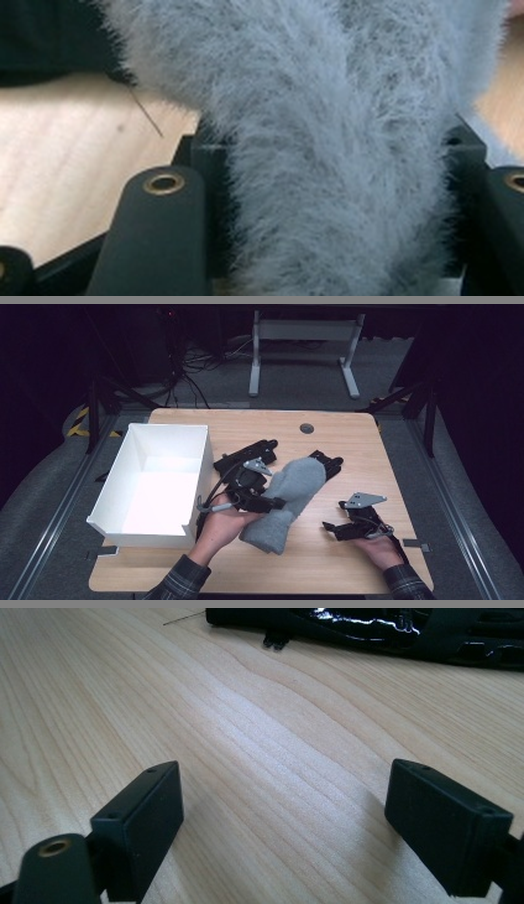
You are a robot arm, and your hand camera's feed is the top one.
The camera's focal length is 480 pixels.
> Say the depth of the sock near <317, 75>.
0.077 meters
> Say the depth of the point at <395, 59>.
0.078 meters
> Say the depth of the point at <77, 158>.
0.228 meters
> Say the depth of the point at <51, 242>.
0.213 meters
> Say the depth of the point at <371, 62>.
0.078 meters
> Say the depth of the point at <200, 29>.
0.080 meters
